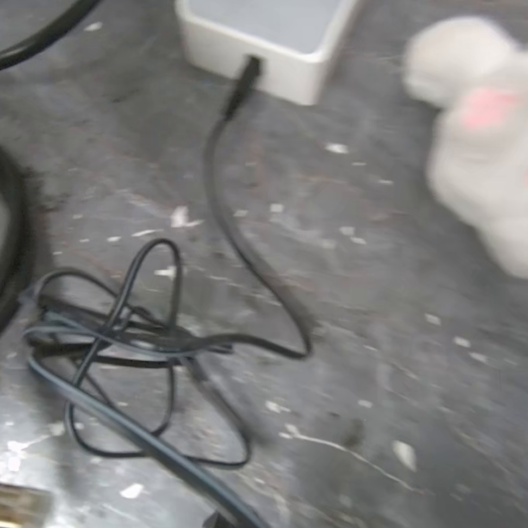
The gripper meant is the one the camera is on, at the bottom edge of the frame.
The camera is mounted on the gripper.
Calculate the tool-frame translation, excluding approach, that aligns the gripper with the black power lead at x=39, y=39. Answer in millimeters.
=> left: 85 and up: 118
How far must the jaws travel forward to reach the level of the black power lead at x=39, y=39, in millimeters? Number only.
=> 131
